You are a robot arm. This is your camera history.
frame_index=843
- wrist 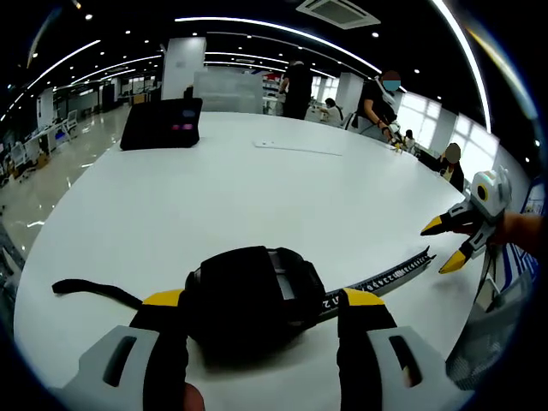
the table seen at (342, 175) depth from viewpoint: 16 inches
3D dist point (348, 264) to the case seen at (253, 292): 7 inches
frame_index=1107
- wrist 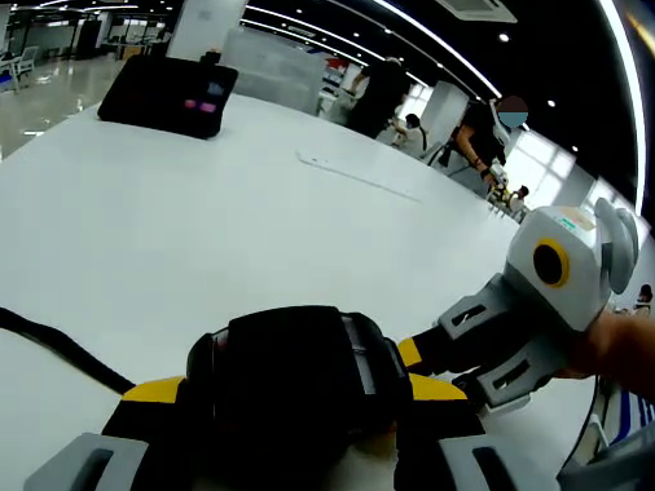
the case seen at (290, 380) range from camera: 3 inches
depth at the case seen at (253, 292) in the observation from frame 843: 3 inches
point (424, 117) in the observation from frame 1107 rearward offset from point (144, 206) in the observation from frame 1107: 215 inches
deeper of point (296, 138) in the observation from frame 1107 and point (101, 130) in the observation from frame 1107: Point (296, 138) in the observation from frame 1107
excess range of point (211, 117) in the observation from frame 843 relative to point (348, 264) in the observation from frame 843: 21 inches
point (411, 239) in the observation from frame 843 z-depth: 10 inches
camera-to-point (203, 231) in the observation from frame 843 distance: 8 inches
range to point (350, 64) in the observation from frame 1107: 223 inches
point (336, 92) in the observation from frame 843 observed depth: 209 inches
